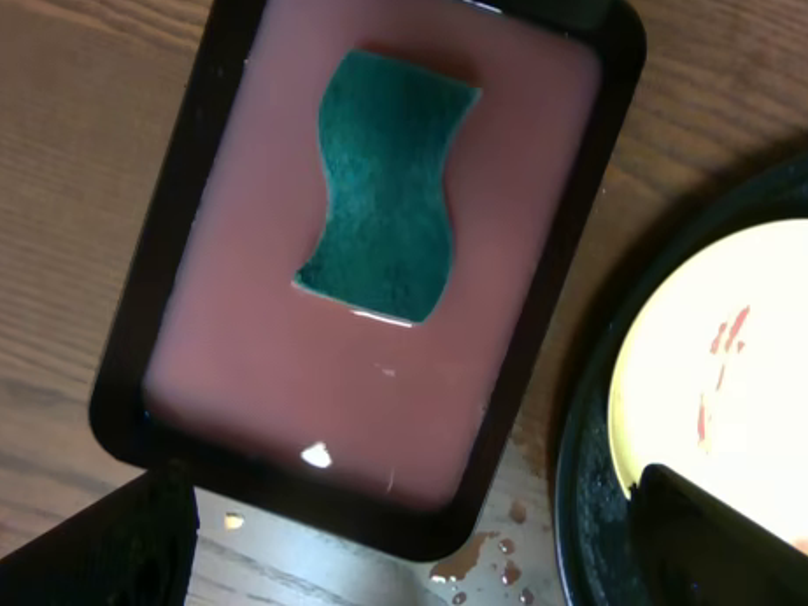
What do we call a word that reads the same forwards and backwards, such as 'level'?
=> A word that reads the same in both directions is called a palindrome.
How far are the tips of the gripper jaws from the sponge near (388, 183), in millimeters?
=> Close to 187 millimetres.
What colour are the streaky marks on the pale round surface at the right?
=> Red
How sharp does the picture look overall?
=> Slightly soft and blurry
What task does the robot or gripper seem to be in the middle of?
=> It seems to be cleaning a stained plate using a sponge and a tray of liquid.
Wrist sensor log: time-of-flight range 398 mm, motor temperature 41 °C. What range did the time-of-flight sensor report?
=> 398 mm
